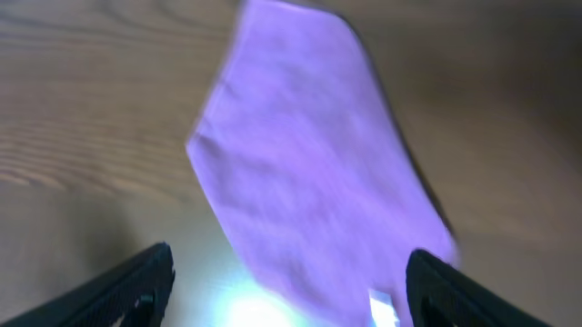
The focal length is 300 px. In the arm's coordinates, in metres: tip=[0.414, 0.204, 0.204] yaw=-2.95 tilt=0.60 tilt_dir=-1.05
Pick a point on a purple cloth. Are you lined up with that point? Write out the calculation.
Purple cloth: pixel (324, 209)
Where the gripper would land, going straight down: (333, 224)
Gap right in the picture: about -0.009 m
Gap up in the picture: about 0.015 m
Picture right, in the arm's axes = (cos(yaw), sin(yaw)) = (cos(-2.95), sin(-2.95)) = (-0.982, -0.190)
Picture up, in the arm's axes = (-sin(yaw), cos(yaw)) = (0.190, -0.982)
Move = gap right * picture right + gap up * picture up = -0.009 * (-0.982, -0.190) + 0.015 * (0.190, -0.982) = (0.012, -0.013) m
Target = tip + move = (0.414, 0.204) + (0.012, -0.013) = (0.426, 0.191) m
Length of the move = sqrt(0.012^2 + (-0.013)^2) = 0.018 m
Lined up (within 0.02 m)? 0.018 < 0.02, so yes
